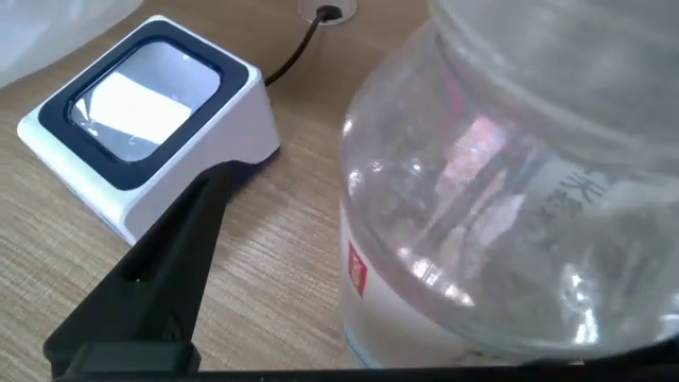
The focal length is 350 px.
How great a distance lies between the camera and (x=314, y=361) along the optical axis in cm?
17.1

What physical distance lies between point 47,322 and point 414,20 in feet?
1.10

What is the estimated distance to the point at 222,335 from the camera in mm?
175

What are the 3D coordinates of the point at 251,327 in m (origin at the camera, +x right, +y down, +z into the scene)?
(-0.044, 0.071, 0.177)

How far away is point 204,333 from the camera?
175 mm

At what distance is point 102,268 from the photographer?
18.7 cm

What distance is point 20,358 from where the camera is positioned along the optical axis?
0.17 meters

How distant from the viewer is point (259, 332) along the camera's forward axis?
17.6 centimetres

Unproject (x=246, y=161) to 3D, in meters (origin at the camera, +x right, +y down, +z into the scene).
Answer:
(-0.057, -0.018, 0.218)

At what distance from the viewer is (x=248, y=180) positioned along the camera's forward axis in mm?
221

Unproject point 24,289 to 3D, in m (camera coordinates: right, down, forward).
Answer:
(-0.165, 0.053, 0.180)

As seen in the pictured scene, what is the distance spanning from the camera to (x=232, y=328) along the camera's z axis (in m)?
0.18

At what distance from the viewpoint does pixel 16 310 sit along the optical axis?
0.17 metres
